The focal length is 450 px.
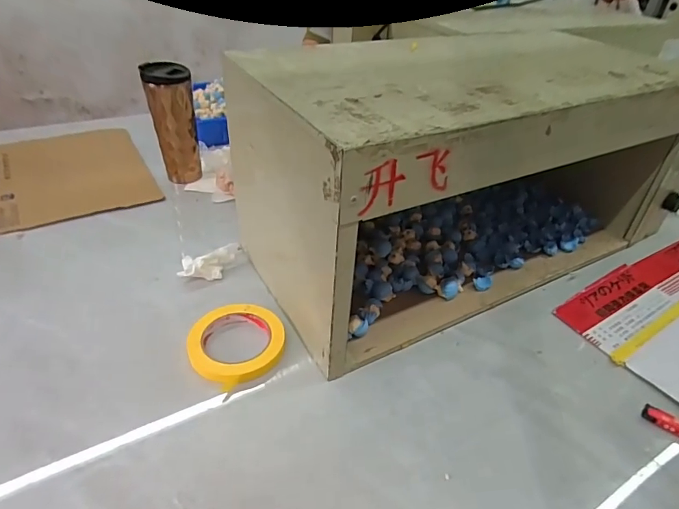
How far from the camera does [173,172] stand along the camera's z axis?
0.827m

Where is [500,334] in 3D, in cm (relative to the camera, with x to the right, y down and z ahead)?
(20.5, 10.2, 56.8)

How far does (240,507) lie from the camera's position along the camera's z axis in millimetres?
402

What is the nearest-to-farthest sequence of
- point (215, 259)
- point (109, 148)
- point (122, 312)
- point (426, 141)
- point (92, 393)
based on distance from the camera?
point (426, 141)
point (92, 393)
point (122, 312)
point (215, 259)
point (109, 148)

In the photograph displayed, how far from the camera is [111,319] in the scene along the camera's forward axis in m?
0.565

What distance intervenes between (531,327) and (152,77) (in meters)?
0.677

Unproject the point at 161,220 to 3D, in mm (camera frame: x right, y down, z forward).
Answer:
(-286, -55, 741)

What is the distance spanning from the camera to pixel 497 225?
729 mm

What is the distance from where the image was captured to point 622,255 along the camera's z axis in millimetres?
706

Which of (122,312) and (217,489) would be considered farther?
(122,312)

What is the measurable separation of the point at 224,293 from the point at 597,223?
613mm

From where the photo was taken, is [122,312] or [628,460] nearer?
[628,460]

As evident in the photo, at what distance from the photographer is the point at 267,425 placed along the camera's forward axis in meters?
0.464

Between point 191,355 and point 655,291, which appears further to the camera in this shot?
point 655,291

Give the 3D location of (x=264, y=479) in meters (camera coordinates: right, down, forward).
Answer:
(-0.069, 0.209, 0.422)

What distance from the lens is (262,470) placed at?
0.429m

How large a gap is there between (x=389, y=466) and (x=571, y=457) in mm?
184

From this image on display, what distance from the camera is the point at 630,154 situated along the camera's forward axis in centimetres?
67.3

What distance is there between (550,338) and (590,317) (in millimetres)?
84

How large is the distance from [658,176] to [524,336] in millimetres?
350

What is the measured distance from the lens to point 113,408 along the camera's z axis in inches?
18.63

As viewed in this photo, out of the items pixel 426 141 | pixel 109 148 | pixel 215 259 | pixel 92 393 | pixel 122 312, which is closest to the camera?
pixel 426 141

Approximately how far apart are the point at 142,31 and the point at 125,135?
1215mm
